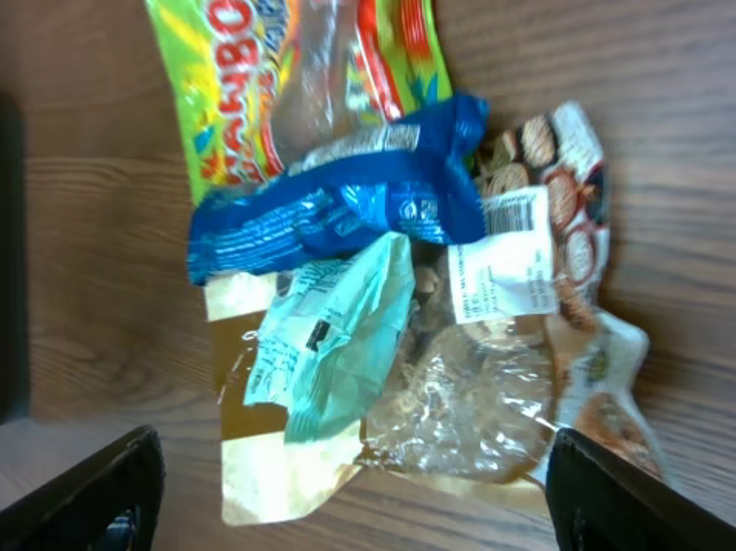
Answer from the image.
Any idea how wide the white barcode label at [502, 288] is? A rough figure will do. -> Roughly 4 centimetres
